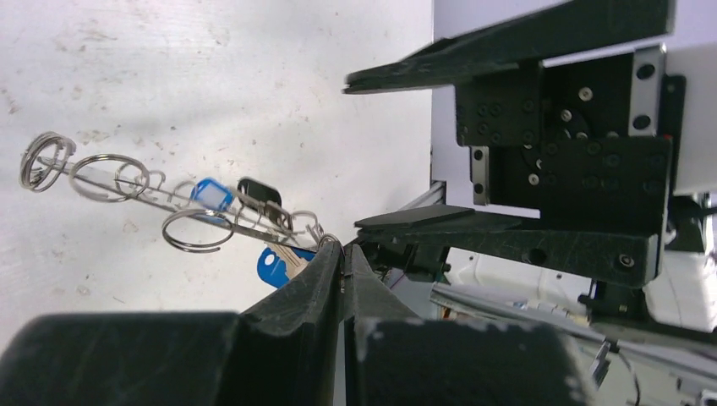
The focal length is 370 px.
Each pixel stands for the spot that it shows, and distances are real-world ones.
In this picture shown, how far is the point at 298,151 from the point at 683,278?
16.18 inches

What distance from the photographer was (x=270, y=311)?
77 mm

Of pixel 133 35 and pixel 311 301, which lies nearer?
pixel 311 301

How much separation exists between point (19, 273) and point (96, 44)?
0.576 feet

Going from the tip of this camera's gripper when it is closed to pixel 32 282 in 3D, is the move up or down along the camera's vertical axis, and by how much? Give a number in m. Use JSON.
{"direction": "down", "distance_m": 0.037}

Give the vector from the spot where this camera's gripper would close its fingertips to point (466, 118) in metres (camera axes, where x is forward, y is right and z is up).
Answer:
(0.054, 0.066, 0.066)

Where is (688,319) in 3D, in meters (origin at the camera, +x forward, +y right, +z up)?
(0.358, 0.329, -0.111)

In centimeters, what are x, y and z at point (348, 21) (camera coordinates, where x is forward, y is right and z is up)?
(50.9, -1.1, 26.0)

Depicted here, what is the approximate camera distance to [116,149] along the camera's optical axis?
295 mm

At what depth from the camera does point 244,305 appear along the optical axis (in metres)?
0.43

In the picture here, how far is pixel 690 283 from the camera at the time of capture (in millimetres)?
312

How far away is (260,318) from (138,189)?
29.6cm

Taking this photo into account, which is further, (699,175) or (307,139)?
(307,139)

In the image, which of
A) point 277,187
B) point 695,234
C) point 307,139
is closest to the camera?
point 695,234

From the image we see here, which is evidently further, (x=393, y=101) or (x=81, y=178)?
(x=393, y=101)

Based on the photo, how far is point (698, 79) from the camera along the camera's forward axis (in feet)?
0.46

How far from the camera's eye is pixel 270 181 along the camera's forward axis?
1.445 ft

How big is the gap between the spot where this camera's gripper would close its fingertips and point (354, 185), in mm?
442

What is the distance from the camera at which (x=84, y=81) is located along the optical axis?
0.885 feet

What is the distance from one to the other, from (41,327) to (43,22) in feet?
1.02

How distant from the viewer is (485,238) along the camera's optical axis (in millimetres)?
164

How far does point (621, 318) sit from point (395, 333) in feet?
1.71

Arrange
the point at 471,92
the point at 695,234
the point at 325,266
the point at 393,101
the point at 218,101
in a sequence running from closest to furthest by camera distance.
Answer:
1. the point at 325,266
2. the point at 471,92
3. the point at 695,234
4. the point at 218,101
5. the point at 393,101

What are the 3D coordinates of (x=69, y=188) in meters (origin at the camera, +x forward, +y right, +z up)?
(0.272, -0.216, 0.015)

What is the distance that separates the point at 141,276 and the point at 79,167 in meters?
0.11

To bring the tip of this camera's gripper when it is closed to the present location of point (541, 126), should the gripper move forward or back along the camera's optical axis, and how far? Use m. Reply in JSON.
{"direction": "forward", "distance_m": 0.027}

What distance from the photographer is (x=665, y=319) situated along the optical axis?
0.38 m
